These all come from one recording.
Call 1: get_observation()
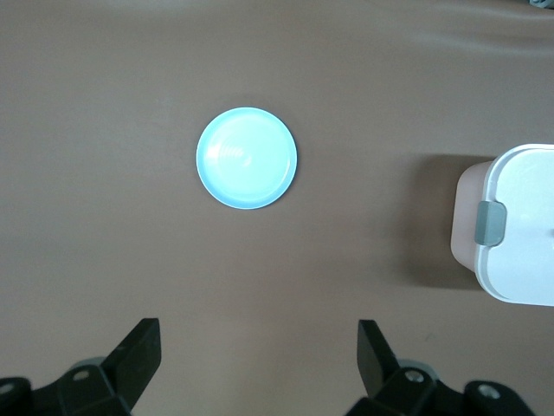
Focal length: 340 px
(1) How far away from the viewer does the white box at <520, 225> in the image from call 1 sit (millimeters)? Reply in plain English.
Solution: The white box at <520, 225> in the image from call 1 appears at a camera distance of 487 mm.
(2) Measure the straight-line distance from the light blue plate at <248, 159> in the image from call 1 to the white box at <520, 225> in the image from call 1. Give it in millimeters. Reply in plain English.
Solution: The white box at <520, 225> in the image from call 1 lies at a distance from the light blue plate at <248, 159> in the image from call 1 of about 451 mm.
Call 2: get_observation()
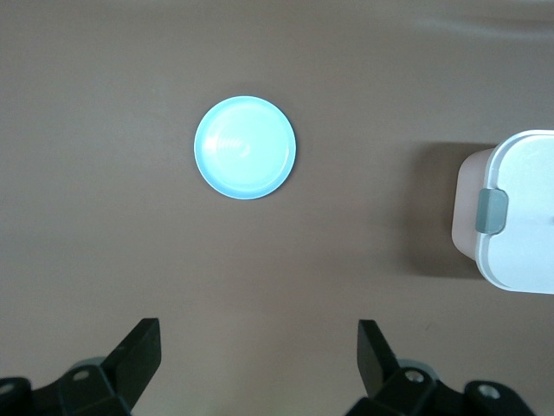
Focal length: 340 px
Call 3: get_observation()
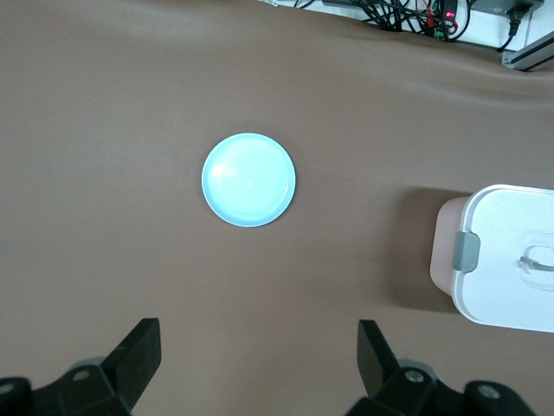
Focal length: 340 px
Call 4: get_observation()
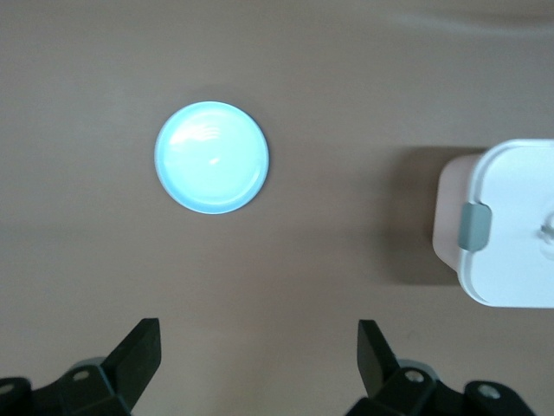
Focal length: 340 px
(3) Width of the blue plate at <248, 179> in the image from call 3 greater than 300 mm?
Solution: nope
